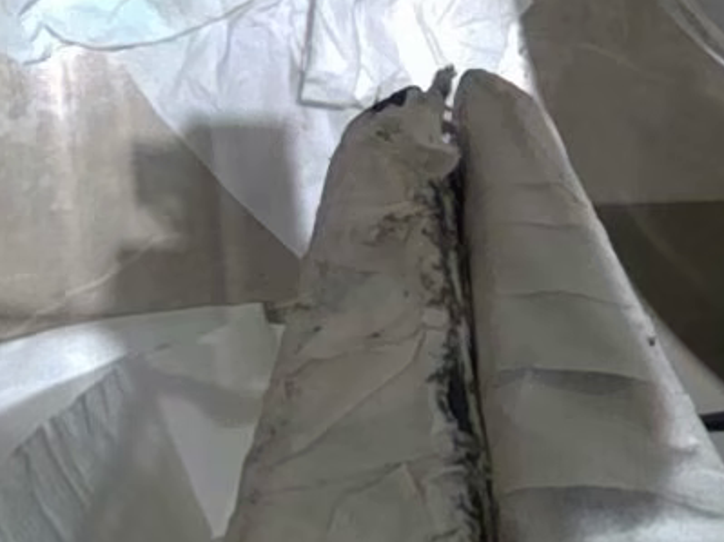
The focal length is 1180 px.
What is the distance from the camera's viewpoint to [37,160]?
23.44 inches

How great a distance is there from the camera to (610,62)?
588 millimetres

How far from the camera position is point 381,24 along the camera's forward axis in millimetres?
574

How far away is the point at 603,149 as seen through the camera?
0.59 metres

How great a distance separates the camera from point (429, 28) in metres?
0.58

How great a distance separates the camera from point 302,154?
1.945 feet

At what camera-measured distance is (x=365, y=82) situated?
0.58m

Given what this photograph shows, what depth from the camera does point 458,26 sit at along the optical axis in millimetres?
580

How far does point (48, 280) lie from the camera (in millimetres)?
606
